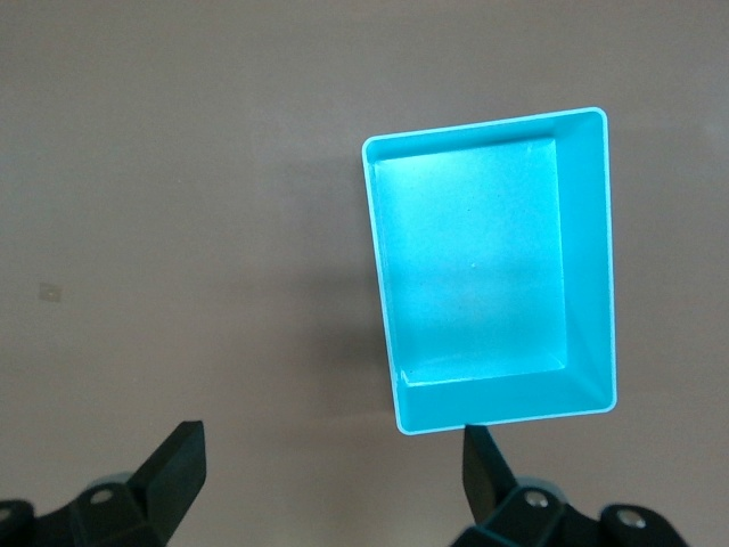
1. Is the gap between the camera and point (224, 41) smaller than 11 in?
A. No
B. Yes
A
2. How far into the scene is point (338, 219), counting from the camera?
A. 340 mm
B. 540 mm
B
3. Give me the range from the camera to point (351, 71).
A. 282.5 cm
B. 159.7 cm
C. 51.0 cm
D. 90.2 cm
C
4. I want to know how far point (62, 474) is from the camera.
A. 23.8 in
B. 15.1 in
A
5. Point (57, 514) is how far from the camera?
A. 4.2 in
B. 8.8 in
A
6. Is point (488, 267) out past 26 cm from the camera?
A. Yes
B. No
A
